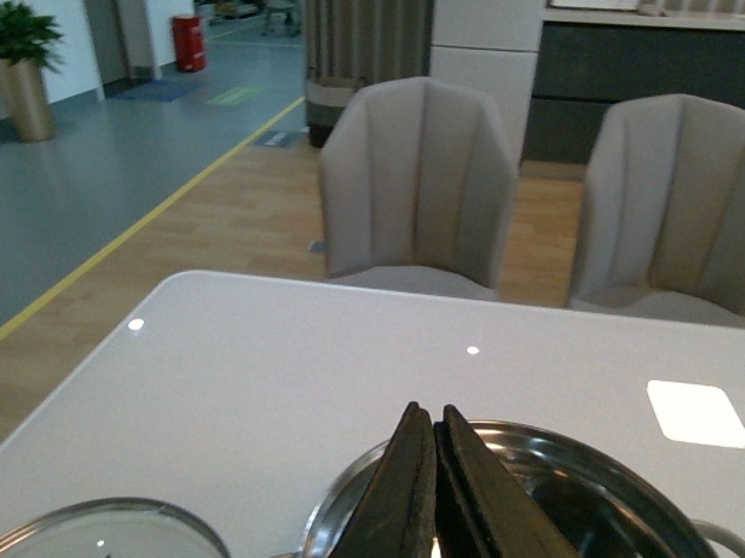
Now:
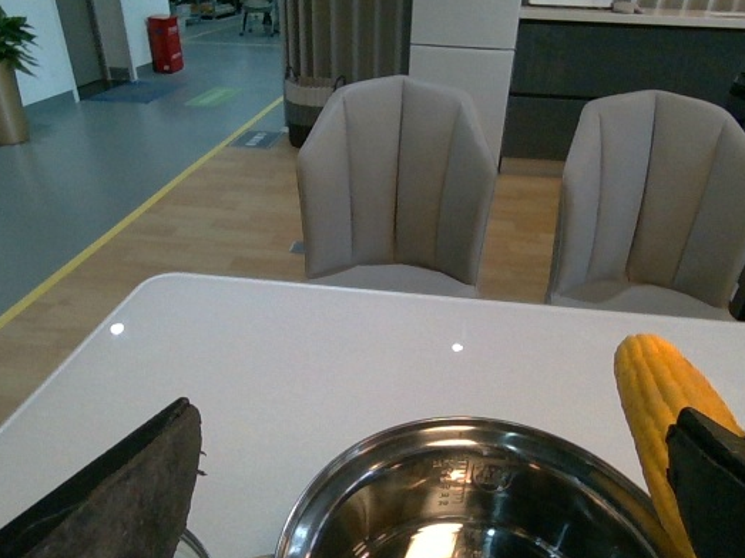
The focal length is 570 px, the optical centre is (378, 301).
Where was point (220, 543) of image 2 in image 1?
[240, 541]
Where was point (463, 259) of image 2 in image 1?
[483, 262]
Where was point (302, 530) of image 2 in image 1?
[325, 529]
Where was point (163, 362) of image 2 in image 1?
[185, 359]
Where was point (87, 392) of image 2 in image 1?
[111, 386]
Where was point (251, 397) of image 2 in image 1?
[271, 396]
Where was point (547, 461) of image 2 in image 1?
[573, 469]
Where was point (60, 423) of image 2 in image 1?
[84, 417]
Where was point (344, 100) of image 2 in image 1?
[366, 101]
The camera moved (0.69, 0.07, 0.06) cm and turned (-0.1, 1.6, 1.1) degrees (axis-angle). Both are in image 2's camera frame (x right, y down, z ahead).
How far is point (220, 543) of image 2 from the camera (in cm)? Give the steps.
Match in image 1: (240, 541)
Lens distortion: small
Without the rotation = (240, 541) rotated by (0.1, -1.6, -1.1) degrees = (228, 544)
Disparity in x = 228 - 220 = 8 px, too small to triangulate
Estimated depth ~ 47.1 cm
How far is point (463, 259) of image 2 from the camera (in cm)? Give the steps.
Match in image 1: (483, 262)
Lens distortion: small
Without the rotation = (483, 262) rotated by (0.1, -1.6, -1.1) degrees = (466, 259)
Disparity in x = 466 - 463 = 3 px, too small to triangulate
Estimated depth ~ 142.8 cm
